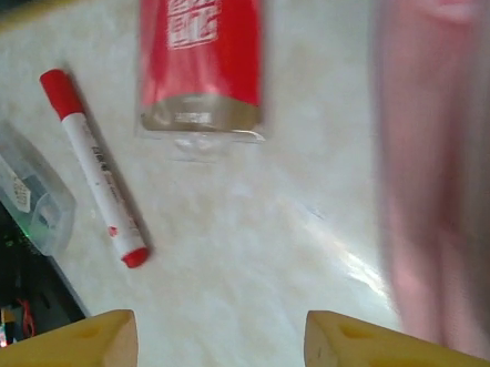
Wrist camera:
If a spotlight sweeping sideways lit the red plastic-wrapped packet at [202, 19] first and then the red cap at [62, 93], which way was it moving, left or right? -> Left.
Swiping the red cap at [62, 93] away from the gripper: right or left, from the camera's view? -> Left.
